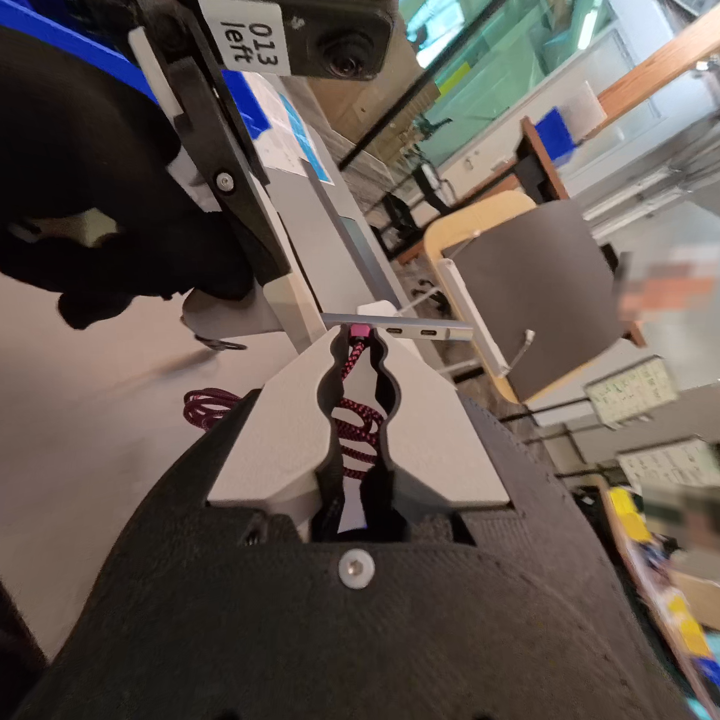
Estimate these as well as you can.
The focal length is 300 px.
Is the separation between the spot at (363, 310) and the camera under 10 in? no
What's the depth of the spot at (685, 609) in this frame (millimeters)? 1880 mm
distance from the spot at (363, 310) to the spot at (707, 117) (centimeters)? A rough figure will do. 452 cm
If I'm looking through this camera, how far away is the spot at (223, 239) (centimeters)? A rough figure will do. 12 cm
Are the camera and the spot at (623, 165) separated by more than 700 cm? no
